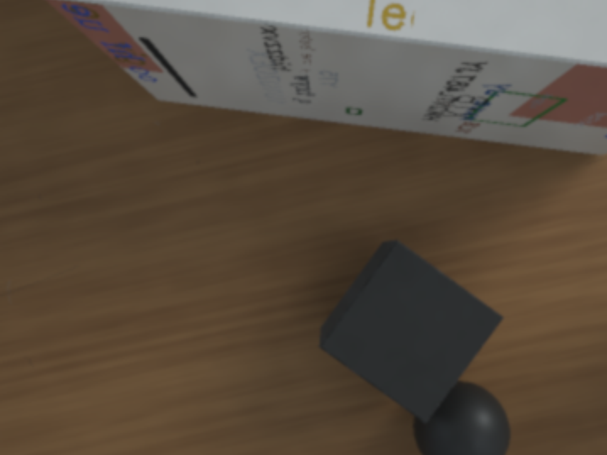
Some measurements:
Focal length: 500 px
How far from pixel column 147, row 139 is the ball at column 465, row 433? Reply in plain English.
Answer:
I'd say 7.3 inches.
Give me the range from the camera to the cube at column 408, row 328. Reply in plain English.
Answer:
It's about 6.9 inches away.
At what distance from the camera does the ball at column 465, row 433 appear? Reply in plain English.
Answer:
About 7.2 inches from the camera.
Distance of pixel column 213, row 288 from camera < 5.2 inches?
Answer:
no
Checking: how far is the cube at column 408, row 328 from pixel column 213, row 288? Reply in plain English.
Answer:
About 3.8 inches apart.
Pixel column 98, row 21 — depth? Reply in plain English.
Answer:
Somewhere near 6.0 inches.
I need to know which of pixel column 354, row 76 and pixel column 147, row 139 is farther from the camera. Reply in plain English.
Answer:
It's pixel column 147, row 139.
